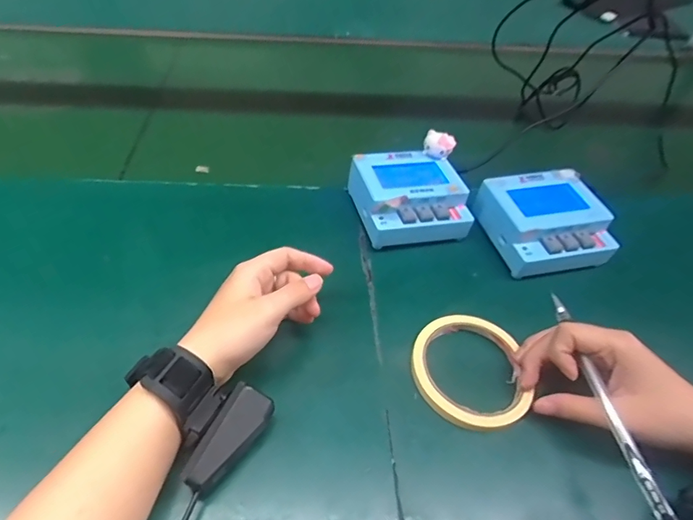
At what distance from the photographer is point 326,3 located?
1206 mm

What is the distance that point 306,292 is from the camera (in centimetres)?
33.6

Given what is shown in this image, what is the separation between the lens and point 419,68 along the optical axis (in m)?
1.01

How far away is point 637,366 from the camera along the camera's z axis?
1.055 ft

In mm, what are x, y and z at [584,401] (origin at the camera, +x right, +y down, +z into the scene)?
(166, 100, 330)

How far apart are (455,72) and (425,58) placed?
84 millimetres

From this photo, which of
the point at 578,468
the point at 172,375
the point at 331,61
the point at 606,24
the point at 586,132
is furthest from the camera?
the point at 331,61

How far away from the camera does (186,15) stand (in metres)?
1.11

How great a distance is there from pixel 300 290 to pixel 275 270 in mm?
32

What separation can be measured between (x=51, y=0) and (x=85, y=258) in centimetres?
103.3

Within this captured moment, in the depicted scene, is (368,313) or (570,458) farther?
(368,313)

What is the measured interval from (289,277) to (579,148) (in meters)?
0.52

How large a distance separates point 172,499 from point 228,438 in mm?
53

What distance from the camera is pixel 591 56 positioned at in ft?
2.87

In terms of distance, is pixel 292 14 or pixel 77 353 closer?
pixel 77 353

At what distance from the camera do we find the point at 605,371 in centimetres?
33.4

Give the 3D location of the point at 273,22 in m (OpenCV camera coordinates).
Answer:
(-0.195, -0.625, 1.175)

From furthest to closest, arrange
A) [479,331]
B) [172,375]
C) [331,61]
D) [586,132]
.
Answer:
1. [331,61]
2. [586,132]
3. [479,331]
4. [172,375]

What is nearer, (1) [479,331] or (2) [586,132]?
(1) [479,331]

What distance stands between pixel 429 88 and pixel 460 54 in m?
0.16

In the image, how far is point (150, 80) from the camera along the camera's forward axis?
3.471 ft

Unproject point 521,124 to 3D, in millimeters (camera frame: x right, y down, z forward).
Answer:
(256, -199, 682)

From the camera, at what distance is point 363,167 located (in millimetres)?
460
